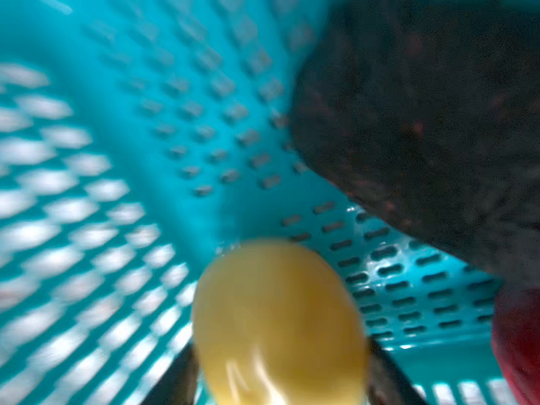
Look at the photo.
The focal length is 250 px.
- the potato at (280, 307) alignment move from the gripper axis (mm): 1 to the right / 29 up
